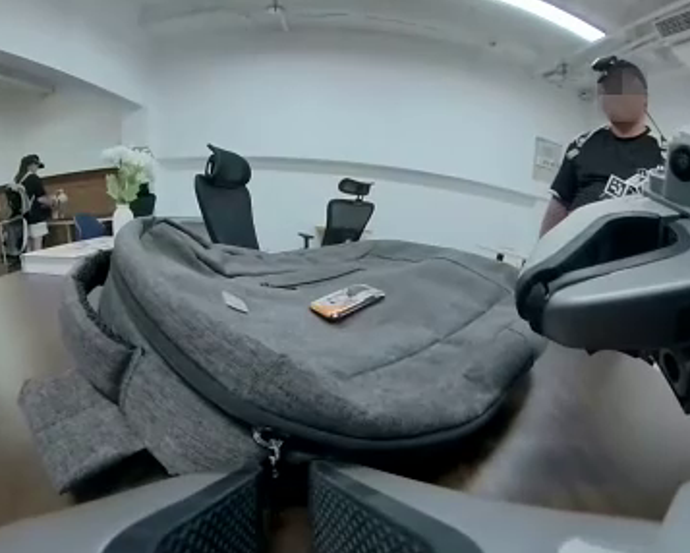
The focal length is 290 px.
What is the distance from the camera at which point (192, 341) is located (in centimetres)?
10.8

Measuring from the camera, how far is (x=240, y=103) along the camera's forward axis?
3052 mm

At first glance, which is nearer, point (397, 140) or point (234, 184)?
point (234, 184)

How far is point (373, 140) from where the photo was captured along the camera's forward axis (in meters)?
3.306

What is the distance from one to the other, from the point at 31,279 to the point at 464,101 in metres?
4.095

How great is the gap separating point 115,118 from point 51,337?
4.207 meters

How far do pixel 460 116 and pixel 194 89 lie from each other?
3093 mm

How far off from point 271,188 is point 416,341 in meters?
3.422

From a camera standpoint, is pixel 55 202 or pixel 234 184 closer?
pixel 234 184

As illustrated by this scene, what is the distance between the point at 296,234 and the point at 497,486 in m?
3.444

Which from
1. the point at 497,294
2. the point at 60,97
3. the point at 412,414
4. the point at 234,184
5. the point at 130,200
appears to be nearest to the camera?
the point at 412,414

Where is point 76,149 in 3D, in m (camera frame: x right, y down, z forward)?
(-3.428, -1.894, 2.809)

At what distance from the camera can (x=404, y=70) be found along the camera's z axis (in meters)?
3.133

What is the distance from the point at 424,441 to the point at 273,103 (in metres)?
3.704

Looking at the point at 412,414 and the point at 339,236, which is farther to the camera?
the point at 339,236

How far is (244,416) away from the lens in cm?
9.9

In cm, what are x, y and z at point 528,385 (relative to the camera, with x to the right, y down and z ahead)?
(17.3, 9.3, 24.6)

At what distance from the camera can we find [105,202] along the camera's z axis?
10.180 ft

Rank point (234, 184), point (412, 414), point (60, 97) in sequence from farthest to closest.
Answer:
point (60, 97) > point (234, 184) > point (412, 414)

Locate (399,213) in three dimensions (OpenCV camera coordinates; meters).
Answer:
(0.642, -0.742, 3.527)

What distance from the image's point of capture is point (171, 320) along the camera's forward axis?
11.3 cm

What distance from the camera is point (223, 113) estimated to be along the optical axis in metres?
3.054

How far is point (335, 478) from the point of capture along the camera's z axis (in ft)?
0.285
